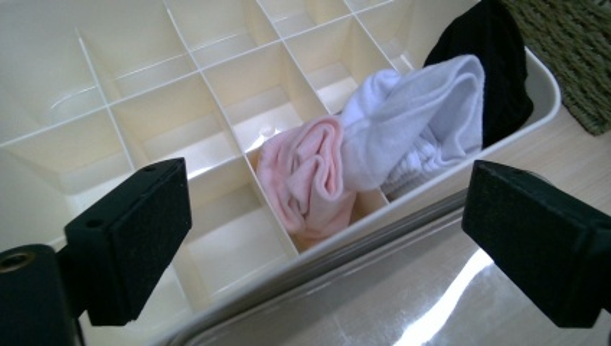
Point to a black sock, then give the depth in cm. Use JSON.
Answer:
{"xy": [496, 65], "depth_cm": 17.2}

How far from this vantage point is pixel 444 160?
0.547ft

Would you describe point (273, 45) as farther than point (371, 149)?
Yes

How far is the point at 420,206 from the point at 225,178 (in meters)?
0.138

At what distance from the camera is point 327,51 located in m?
0.241

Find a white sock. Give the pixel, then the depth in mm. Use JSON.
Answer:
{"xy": [414, 126], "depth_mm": 156}

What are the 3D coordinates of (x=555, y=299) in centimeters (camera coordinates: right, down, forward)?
(5.5, 2.8, 6.8)

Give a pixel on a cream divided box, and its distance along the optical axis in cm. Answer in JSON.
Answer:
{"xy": [146, 94], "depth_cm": 18.7}

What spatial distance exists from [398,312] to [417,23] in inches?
8.44

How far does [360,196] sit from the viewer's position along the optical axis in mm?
179

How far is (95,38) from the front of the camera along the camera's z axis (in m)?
0.207

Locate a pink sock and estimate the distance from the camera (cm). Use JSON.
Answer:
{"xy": [310, 179], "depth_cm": 15.5}

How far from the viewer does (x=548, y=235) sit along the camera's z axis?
2.71 inches

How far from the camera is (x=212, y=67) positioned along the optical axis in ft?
0.642

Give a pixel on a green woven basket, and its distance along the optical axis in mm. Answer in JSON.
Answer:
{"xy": [577, 59], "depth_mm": 247}

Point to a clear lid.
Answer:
[404,289]

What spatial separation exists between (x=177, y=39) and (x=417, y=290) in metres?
0.247

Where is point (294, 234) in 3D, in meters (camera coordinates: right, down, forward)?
(-0.006, 0.035, 0.177)

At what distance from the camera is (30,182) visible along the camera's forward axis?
177mm

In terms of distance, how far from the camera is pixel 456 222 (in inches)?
8.86

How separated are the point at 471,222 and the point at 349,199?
7.8cm

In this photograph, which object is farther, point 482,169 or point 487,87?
point 487,87

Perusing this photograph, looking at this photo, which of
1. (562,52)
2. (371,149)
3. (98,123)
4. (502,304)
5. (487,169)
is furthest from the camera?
(562,52)
